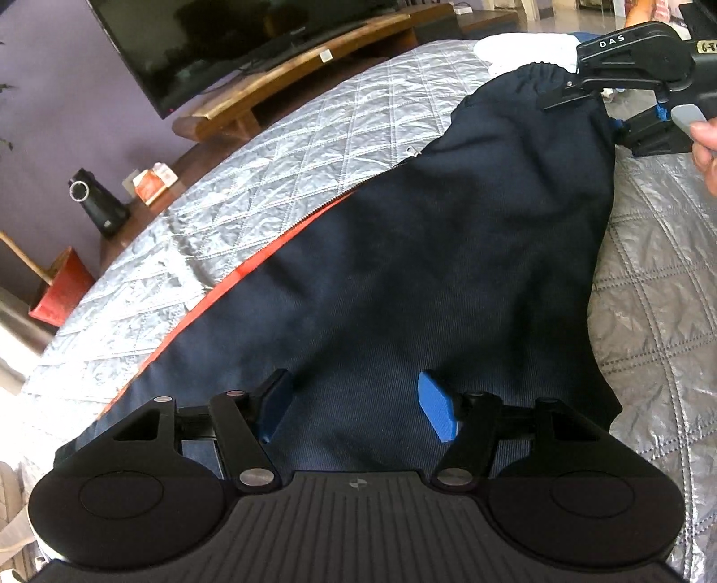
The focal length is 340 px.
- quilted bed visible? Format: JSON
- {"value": true}
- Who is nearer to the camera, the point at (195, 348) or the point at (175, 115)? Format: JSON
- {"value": "point at (195, 348)"}
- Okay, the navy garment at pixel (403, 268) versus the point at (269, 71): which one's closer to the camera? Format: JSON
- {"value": "navy garment at pixel (403, 268)"}
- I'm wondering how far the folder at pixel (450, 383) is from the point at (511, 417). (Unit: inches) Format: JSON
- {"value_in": null}
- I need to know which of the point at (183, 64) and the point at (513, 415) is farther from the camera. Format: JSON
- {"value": "point at (183, 64)"}
